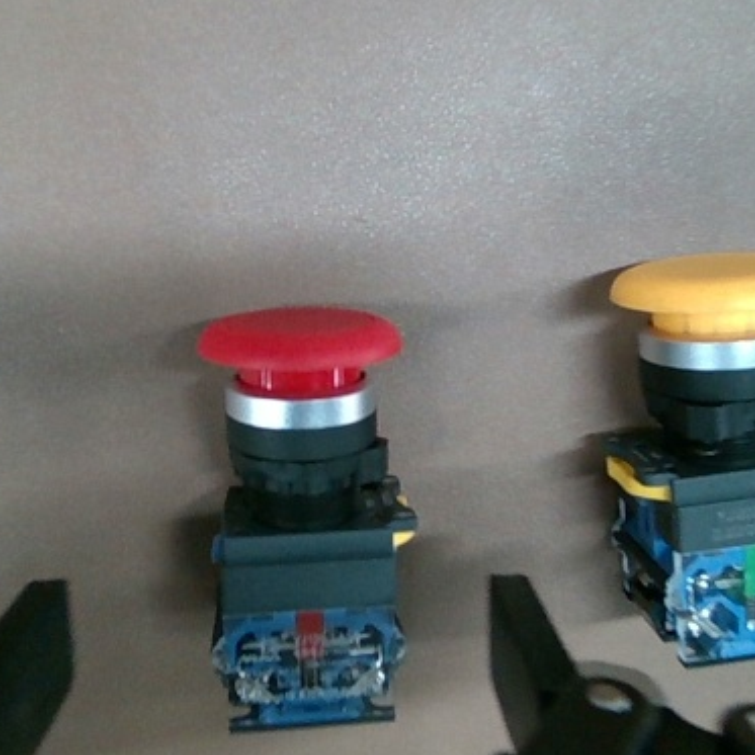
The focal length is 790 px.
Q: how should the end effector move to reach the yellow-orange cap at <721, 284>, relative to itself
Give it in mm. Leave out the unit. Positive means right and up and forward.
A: (84, 67, -11)
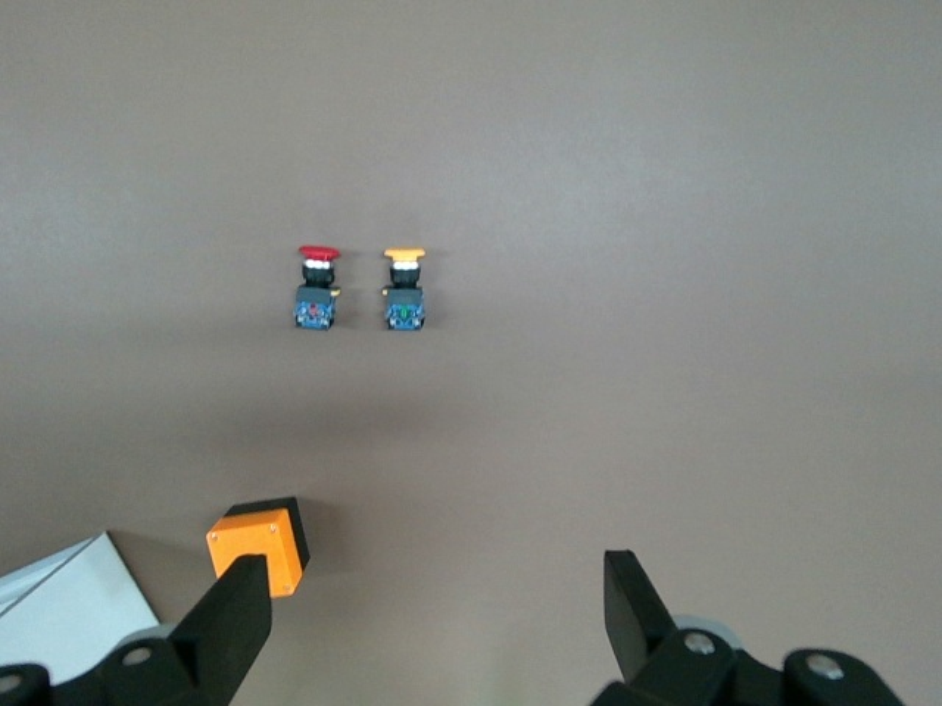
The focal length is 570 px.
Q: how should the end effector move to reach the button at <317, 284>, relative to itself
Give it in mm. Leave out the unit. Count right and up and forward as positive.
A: (-137, 83, 398)
